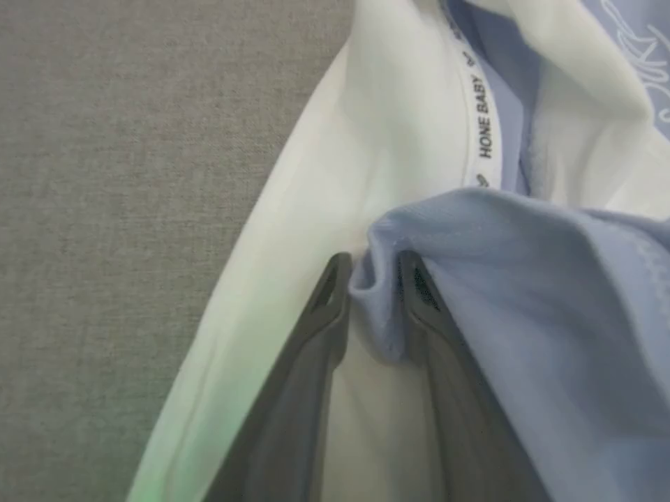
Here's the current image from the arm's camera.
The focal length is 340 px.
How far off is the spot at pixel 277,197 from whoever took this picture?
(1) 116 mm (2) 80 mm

(1)

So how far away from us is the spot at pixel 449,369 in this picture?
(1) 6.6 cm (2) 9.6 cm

(1)

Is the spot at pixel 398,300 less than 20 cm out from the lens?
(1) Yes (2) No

(1)

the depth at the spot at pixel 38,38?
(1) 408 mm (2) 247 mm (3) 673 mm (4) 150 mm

(4)

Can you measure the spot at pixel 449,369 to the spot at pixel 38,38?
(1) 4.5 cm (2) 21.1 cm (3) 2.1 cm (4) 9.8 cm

(2)

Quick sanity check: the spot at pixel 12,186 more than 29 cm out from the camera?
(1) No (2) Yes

(1)

